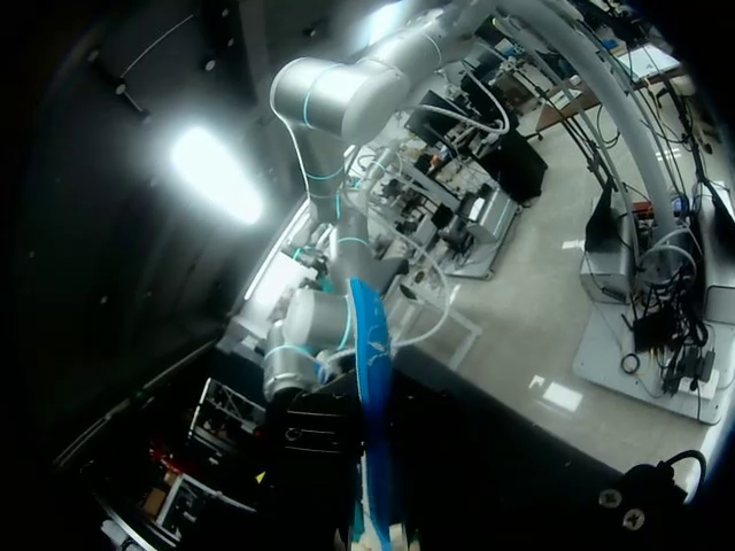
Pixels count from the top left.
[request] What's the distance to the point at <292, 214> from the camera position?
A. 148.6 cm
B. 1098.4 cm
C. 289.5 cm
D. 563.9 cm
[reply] D
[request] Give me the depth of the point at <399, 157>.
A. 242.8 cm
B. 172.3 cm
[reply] B
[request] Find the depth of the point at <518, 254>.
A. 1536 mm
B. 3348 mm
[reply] A
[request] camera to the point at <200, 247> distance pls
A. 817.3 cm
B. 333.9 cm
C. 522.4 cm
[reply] B
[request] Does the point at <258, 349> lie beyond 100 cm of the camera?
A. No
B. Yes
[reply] B
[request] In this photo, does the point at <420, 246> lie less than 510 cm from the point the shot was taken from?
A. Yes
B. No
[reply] A
